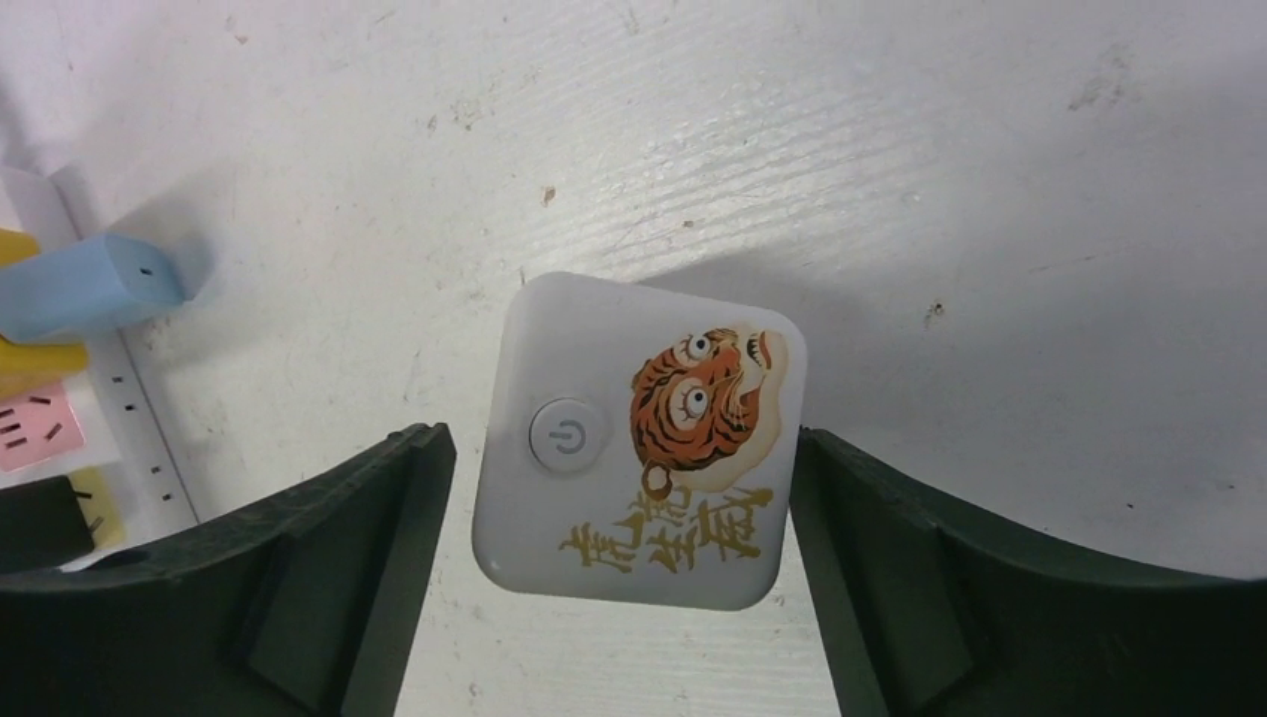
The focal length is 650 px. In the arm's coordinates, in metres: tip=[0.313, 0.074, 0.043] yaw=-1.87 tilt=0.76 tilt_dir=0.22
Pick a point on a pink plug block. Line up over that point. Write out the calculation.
Pink plug block: at (41, 433)
Going straight down, the gripper lands at: (615, 436)
Error right in the picture ≈ -0.255 m
Error up in the picture ≈ -0.038 m
Picture right, in the arm's axes = (cos(yaw), sin(yaw)) = (cos(-1.87), sin(-1.87)) = (-0.295, -0.956)
Picture up, in the arm's axes = (-sin(yaw), cos(yaw)) = (0.956, -0.295)
Move = error right × picture right + error up × picture up = -0.255 × (-0.295, -0.956) + (-0.038) × (0.956, -0.295) = (0.039, 0.255) m
Target = tip + move = (0.313, 0.074) + (0.039, 0.255) = (0.352, 0.329) m
Distance to move = √(0.039² + 0.255²) = 0.258 m
Lined up already (within 0.02 m)? 0.258 ≥ 0.02, so no
